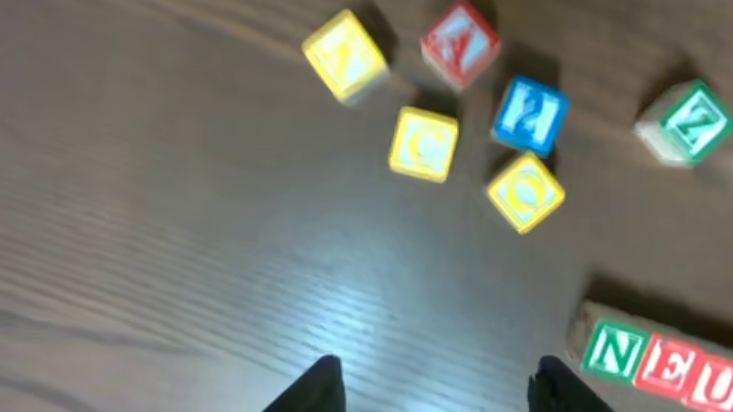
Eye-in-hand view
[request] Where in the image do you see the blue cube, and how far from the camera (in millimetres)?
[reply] (529, 113), 241 mm
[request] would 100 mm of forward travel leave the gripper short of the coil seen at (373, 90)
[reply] I can't find the coil in this picture.
